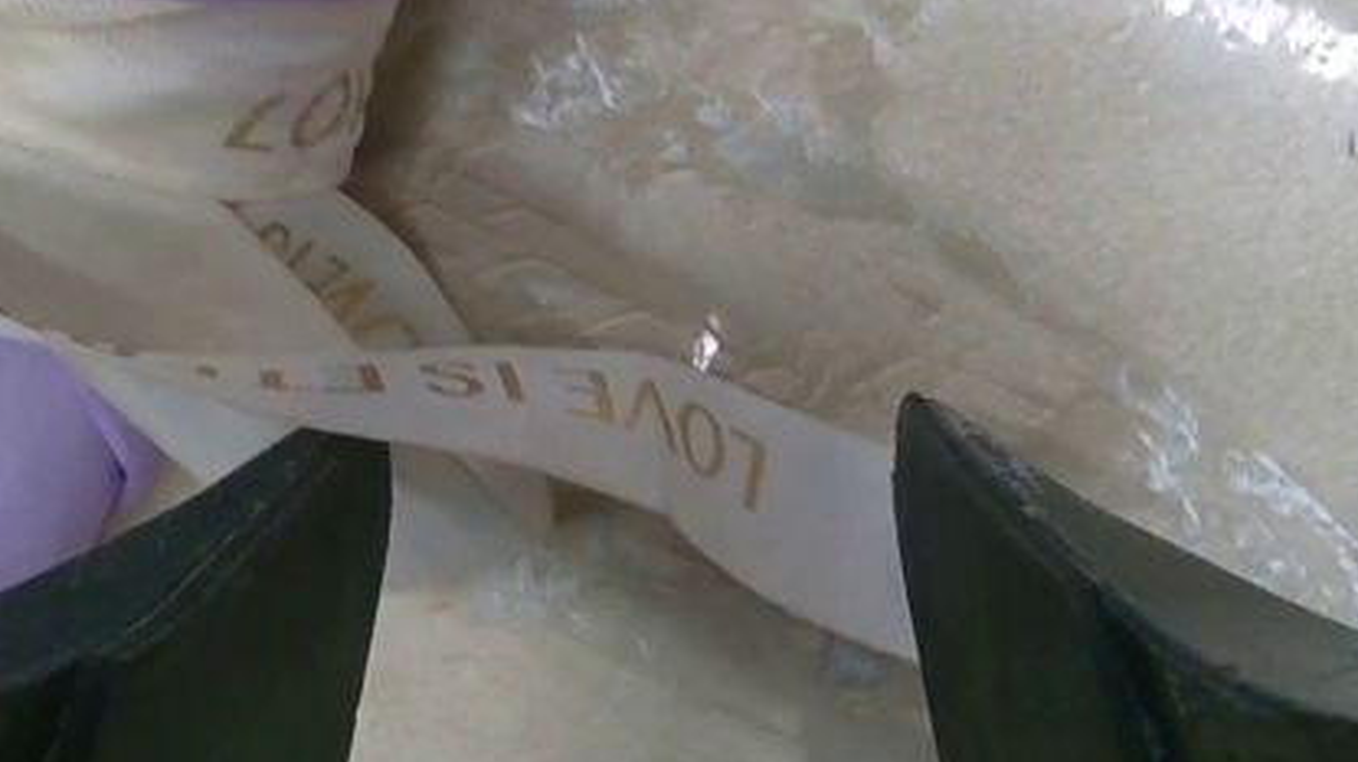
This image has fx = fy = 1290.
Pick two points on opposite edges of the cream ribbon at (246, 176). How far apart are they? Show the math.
Actual size ≈ 5.1 cm
Edges: (154, 435), (308, 7)
Size in the image = sqrt((308 - 154)^2 + (435 - 7)^2) = 455 px
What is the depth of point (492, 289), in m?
0.176
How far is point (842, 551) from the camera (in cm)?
17.0
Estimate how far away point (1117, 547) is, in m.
0.097
